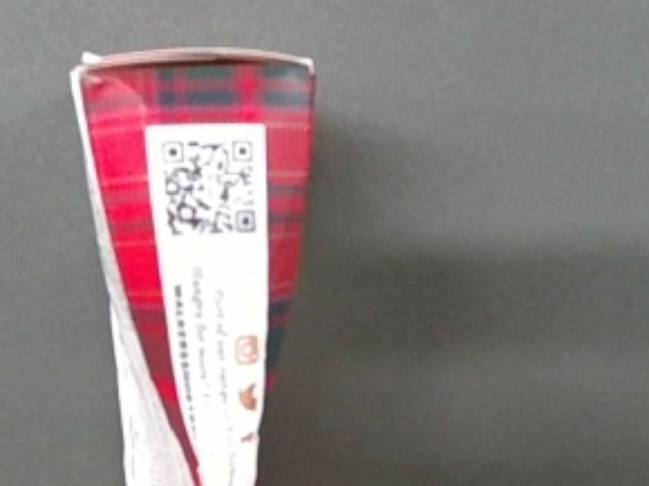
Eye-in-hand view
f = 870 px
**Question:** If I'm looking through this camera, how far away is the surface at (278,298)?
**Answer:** Approximately 14.5 centimetres

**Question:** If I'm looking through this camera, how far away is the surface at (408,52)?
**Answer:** Approximately 24.6 centimetres

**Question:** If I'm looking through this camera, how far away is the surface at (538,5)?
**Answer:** Approximately 24.7 centimetres

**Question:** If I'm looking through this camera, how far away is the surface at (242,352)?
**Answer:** Approximately 14.3 centimetres

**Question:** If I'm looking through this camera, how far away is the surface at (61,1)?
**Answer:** Approximately 23.7 centimetres

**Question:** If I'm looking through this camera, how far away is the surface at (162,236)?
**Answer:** Approximately 14.3 centimetres

